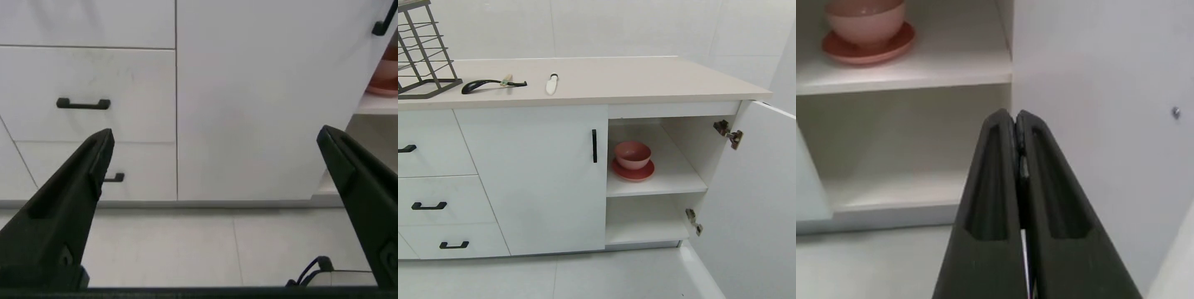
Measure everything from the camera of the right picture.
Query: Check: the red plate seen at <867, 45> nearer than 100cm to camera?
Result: Yes.
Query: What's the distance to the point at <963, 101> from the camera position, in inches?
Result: 39
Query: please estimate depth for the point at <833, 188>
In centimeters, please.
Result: 82
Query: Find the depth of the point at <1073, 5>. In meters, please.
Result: 0.37
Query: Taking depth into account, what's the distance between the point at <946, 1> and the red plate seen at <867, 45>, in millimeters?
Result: 260
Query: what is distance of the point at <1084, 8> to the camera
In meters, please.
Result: 0.35
